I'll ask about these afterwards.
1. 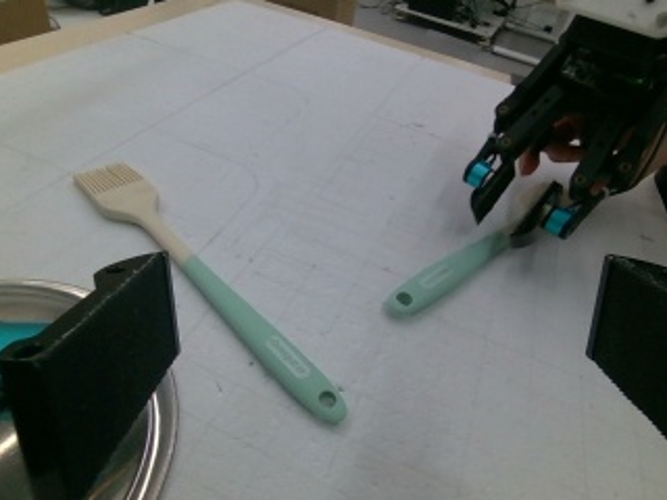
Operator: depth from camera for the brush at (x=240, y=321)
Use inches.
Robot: 8.0 inches
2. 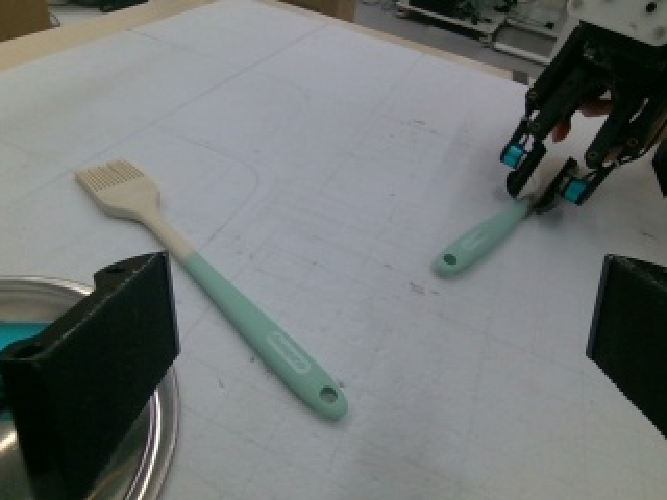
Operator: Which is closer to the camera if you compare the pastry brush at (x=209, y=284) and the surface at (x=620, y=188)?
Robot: the pastry brush at (x=209, y=284)
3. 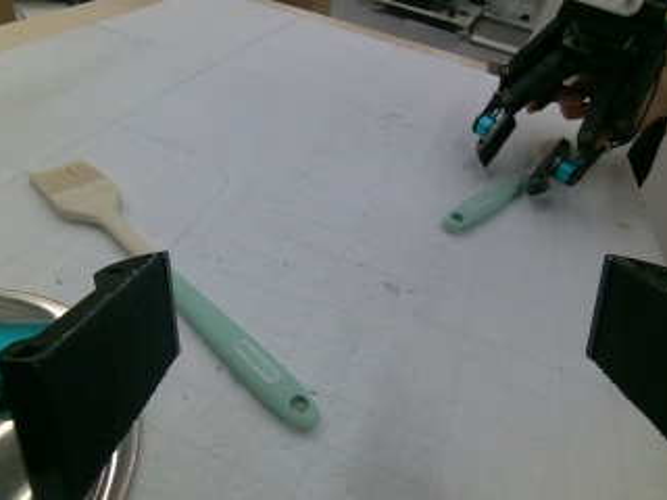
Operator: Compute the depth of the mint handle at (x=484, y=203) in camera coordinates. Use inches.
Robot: 11.8 inches
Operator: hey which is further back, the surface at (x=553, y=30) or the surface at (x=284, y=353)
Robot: the surface at (x=553, y=30)
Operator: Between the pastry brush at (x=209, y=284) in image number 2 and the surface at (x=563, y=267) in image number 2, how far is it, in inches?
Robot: 8.3 inches
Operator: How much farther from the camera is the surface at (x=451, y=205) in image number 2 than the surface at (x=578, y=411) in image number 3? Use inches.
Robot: 4.3 inches
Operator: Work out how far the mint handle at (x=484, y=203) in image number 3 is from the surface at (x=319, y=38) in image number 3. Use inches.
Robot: 12.2 inches
